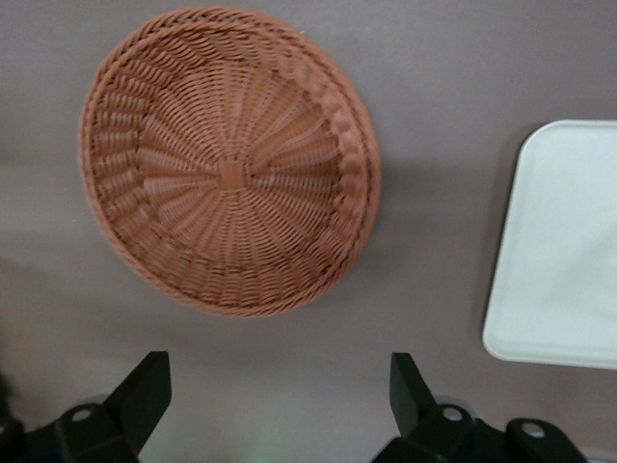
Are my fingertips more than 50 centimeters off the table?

No.

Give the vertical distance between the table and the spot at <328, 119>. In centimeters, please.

1.9

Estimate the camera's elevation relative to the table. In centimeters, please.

39.0

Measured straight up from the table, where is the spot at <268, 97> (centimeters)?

1.6

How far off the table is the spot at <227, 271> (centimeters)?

1.7

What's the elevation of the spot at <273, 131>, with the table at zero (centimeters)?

1.8

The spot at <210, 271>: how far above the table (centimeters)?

2.1

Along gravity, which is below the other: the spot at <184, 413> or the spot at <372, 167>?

spot at <184, 413>

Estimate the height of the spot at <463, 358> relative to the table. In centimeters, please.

0.0

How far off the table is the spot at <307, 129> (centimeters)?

1.6

